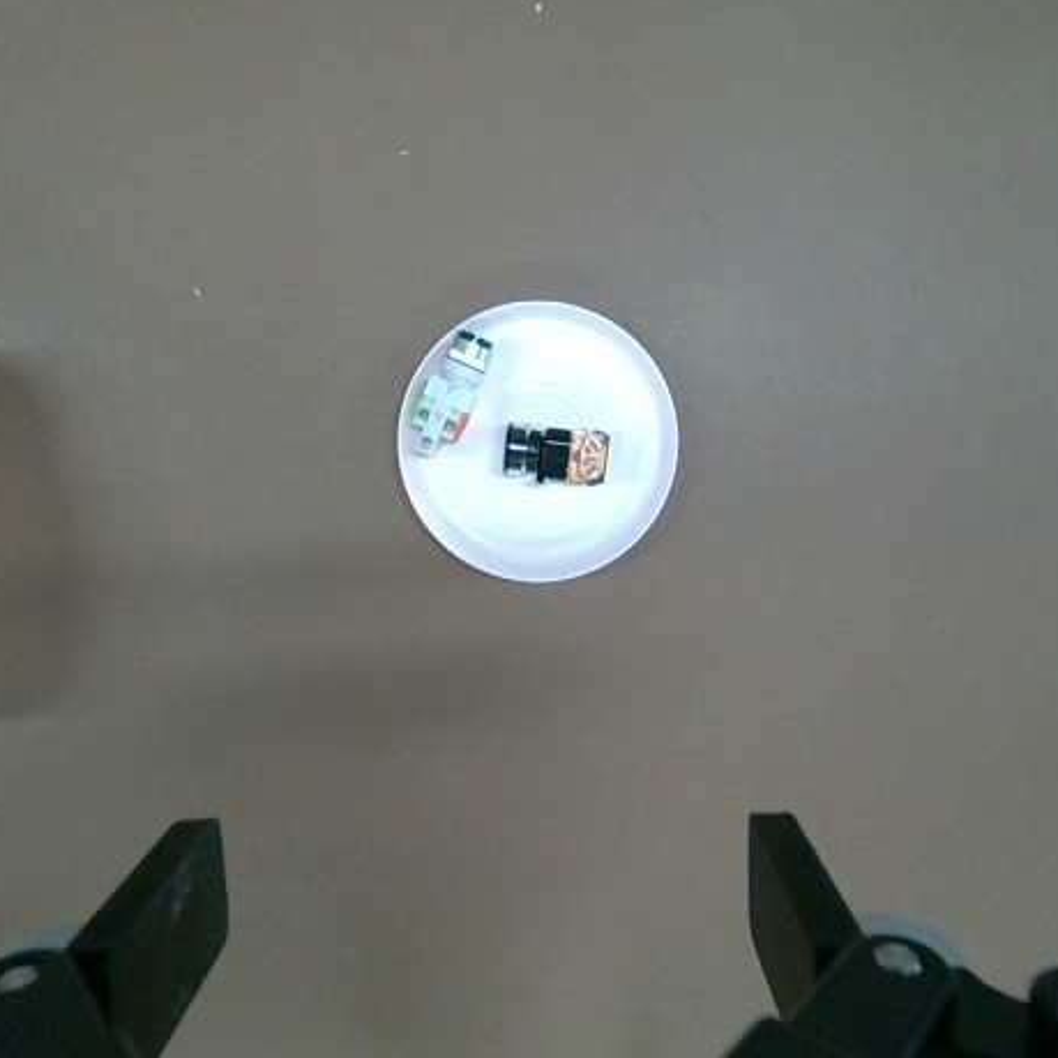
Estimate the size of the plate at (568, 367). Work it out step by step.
Actual size ≈ 18.5 cm
Edge pixels: (537, 303), (537, 582)
Size in pixels = 582 - 303 = 279 px
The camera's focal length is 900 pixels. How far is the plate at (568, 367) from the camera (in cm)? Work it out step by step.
Distance from the camera = focal length · actual size / size in pixels = 900 · 18.5 / 279 = 59.7 cm
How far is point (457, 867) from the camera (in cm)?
62.8
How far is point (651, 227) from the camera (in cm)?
59.3
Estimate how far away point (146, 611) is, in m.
0.619
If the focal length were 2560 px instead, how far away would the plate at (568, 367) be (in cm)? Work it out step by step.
Distance from the camera = focal length · actual size / size in pixels = 2560 · 18.5 / 279 = 169.7 cm
